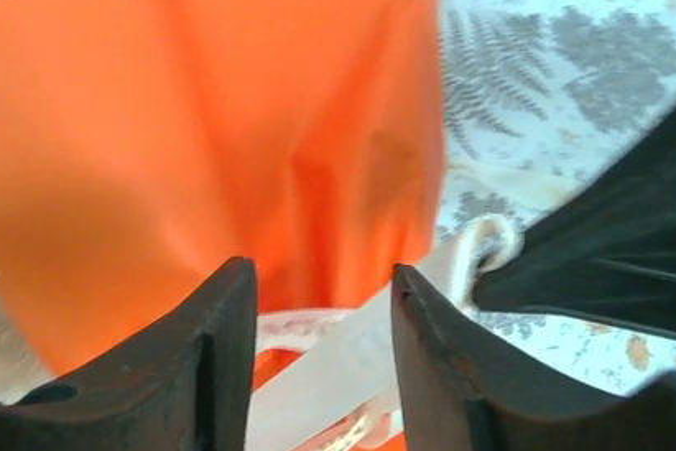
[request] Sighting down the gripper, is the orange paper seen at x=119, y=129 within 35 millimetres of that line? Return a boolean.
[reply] false
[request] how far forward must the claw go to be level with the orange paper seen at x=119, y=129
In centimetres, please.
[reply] about 7.6 centimetres
